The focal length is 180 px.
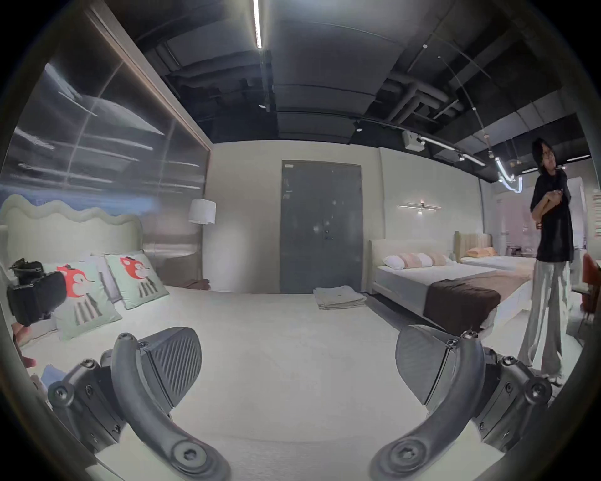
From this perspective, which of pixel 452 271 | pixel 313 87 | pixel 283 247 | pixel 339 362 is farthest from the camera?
pixel 283 247

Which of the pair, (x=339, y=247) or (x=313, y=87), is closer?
(x=313, y=87)

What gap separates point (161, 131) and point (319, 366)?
2.606m

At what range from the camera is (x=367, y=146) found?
3.024 metres

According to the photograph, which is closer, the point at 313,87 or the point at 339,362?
the point at 339,362

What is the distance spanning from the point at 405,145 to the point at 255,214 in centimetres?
343.4

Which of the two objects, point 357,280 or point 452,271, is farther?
point 357,280

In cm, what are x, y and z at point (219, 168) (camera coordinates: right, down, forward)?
(-146.3, -131.6, 284.9)

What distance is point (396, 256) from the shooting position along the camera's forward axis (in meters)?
2.582

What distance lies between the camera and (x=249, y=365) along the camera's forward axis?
1.596 ft

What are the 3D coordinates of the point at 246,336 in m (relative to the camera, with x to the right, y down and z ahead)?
(-0.235, 0.412, 0.678)

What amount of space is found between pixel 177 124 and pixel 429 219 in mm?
4710

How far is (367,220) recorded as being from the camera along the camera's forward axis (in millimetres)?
3012

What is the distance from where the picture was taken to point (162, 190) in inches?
65.87

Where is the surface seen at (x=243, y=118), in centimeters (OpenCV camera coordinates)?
(-112.7, -244.3, 288.9)

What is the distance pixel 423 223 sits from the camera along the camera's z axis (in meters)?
3.054

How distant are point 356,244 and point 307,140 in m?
2.095

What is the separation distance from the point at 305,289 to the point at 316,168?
211.3 centimetres

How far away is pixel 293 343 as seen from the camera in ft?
2.130

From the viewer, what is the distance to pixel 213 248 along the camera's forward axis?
9.212ft

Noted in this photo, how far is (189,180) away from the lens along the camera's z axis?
229.5 centimetres

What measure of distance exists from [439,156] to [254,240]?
4.501 metres

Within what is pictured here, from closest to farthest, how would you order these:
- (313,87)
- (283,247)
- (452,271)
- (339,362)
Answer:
(339,362) < (313,87) < (452,271) < (283,247)
